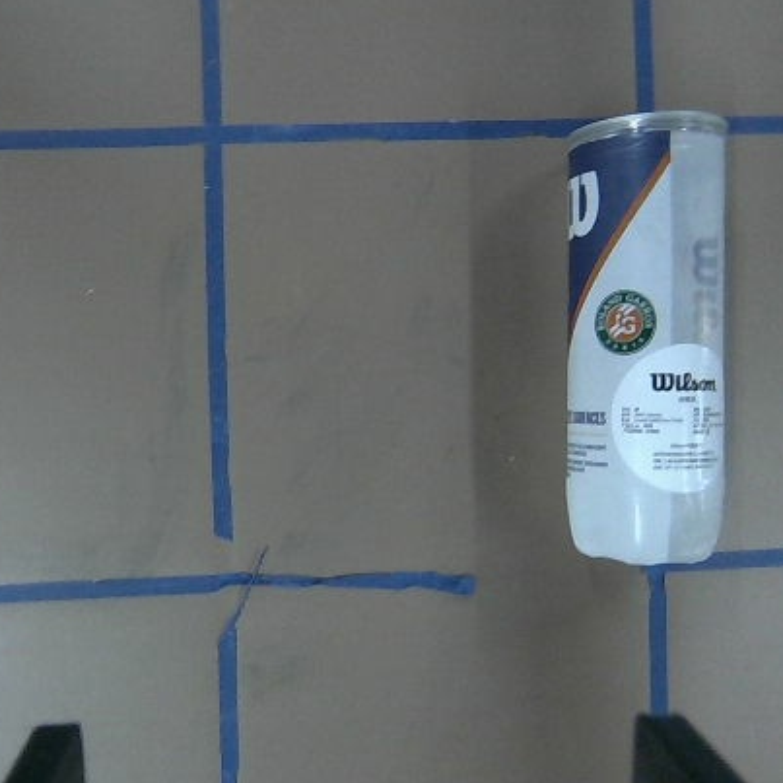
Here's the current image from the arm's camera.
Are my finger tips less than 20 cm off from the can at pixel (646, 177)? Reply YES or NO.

NO

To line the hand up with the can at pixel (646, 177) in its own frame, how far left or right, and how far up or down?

15.4 cm right / 14.1 cm up

